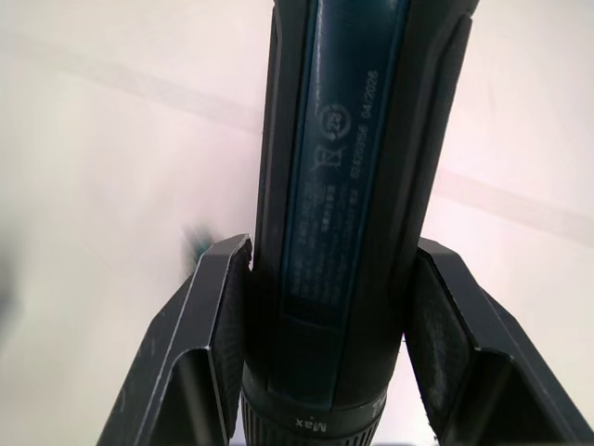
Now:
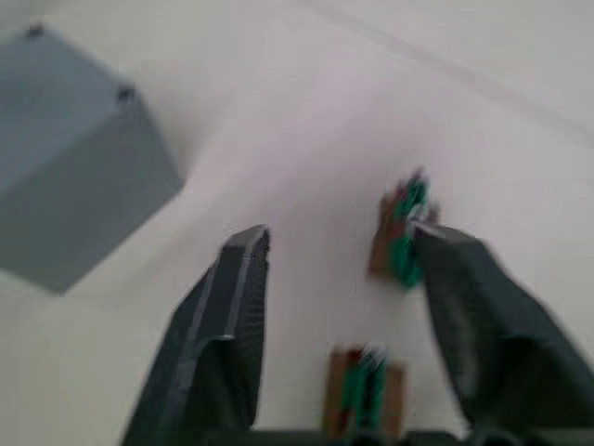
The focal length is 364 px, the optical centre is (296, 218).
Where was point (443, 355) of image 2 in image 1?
on the gripper
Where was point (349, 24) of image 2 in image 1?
[158, 88]
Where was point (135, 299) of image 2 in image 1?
[63, 384]
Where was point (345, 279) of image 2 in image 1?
hidden
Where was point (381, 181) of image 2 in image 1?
[207, 236]
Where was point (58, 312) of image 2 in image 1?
[13, 412]
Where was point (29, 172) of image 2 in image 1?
out of view
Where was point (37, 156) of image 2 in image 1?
out of view
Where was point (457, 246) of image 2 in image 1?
on the gripper
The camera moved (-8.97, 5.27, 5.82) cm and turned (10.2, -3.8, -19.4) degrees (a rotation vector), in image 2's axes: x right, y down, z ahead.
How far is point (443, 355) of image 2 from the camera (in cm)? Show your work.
Same point in image 1: it moves with the camera, so can't triangulate
Depth by eye ~ 8.3 cm
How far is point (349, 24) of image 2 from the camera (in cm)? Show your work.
Same point in image 1: (158, 88)
Lens distortion: small
Corrected for the turn = (158, 88) rotated by (-10.2, 3.8, 19.4) degrees = (228, 127)
Shift in x = 228 - 349 = -121 px
Pixels from centre = 228 - 296 = -68 px
Depth = (focal length * move right - pixels from centre * move ahead) / shift = (364 * (-8.97) - (-68) * 5.82) / (-121) = (-3265.08 - (-395.76)) / (-121) = -2869.32 / (-121) = 23.7 cm
